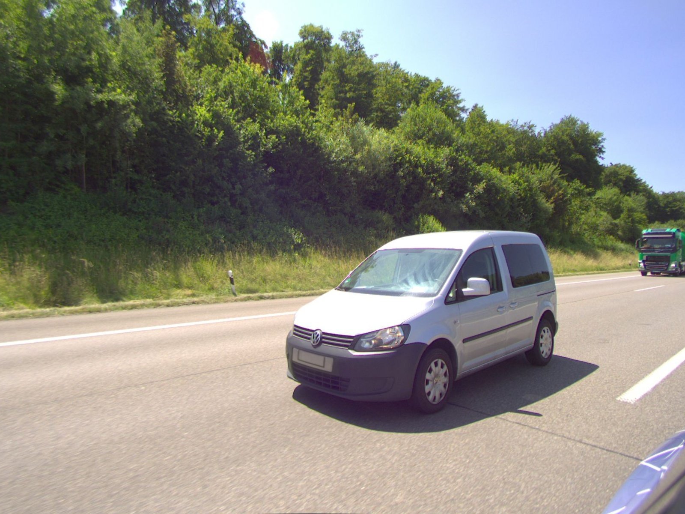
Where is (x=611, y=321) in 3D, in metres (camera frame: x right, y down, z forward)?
(6.07, 1.39, 10.12)

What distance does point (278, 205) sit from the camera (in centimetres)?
2327

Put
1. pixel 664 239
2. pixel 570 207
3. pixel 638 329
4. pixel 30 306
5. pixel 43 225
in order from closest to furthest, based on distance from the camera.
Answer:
pixel 638 329 < pixel 30 306 < pixel 43 225 < pixel 664 239 < pixel 570 207

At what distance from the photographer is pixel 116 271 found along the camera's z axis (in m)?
14.4

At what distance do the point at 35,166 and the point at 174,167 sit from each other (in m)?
5.78

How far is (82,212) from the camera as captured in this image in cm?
1664

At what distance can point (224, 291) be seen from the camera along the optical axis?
47.6ft

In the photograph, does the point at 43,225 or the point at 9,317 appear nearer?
the point at 9,317

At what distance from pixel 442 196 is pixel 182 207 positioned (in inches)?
905

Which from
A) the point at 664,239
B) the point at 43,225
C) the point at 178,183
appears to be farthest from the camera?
the point at 664,239

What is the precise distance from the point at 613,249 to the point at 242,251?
58901 millimetres

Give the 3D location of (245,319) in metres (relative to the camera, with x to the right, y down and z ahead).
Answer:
(-2.25, 1.38, 9.68)

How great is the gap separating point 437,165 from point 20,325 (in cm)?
3109

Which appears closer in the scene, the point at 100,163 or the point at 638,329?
the point at 638,329

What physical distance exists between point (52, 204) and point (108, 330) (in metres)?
10.8

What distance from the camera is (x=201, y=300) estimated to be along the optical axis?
42.7ft

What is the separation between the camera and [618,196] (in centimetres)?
7755

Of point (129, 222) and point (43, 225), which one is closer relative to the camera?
point (43, 225)

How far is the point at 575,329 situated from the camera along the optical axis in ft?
29.0

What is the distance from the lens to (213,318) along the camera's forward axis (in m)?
9.89

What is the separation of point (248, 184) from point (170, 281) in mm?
9135

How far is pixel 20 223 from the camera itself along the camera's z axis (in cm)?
1495

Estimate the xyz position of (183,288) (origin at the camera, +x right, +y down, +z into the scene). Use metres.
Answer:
(-5.96, 1.12, 15.59)
